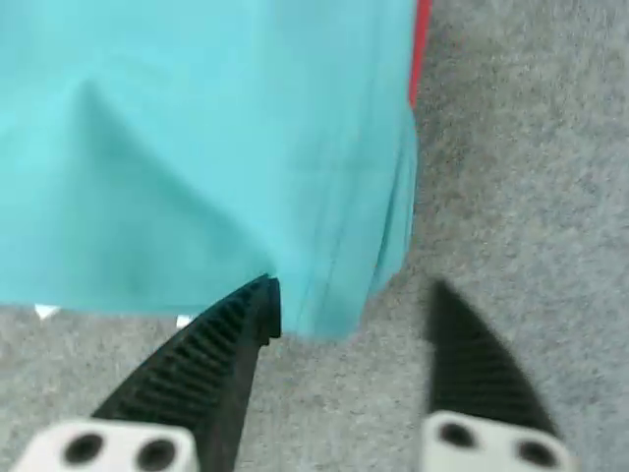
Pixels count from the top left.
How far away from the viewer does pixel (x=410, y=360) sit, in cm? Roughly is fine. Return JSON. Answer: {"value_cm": 26}
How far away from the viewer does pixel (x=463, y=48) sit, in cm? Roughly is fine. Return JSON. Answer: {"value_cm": 22}
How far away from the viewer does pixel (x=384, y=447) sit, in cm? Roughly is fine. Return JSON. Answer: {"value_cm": 27}
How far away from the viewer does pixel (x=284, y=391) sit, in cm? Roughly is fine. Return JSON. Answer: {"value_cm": 26}
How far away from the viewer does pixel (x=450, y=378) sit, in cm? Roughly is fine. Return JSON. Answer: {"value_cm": 9}
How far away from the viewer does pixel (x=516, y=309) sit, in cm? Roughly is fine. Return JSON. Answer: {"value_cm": 26}
